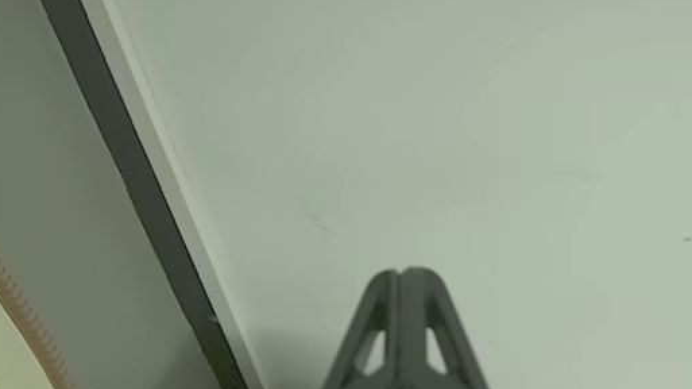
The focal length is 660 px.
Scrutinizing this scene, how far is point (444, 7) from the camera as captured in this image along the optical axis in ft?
1.43

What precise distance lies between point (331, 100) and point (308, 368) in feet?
0.93

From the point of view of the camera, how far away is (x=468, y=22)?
1.430 feet

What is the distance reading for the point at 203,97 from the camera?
20.64 inches

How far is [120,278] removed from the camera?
556 mm

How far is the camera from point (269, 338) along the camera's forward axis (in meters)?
0.64

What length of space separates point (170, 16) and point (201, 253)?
8.19 inches

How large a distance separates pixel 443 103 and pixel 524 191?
88 mm

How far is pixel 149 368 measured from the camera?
591 mm

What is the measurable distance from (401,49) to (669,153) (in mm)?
194

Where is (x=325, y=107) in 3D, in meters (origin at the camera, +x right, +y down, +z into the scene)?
(-0.013, -0.063, 0.497)

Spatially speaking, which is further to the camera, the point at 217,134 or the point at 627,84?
the point at 217,134

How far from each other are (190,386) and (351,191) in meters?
0.28

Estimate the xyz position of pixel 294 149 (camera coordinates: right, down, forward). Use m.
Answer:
(-0.038, -0.034, 0.522)

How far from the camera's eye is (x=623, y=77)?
419 millimetres

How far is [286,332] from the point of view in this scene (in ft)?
2.06

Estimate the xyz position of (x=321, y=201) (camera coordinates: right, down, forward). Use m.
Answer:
(-0.018, 0.007, 0.543)

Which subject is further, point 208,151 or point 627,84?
point 208,151

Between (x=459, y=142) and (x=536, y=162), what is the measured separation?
0.06 metres

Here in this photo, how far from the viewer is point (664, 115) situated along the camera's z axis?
42.0cm
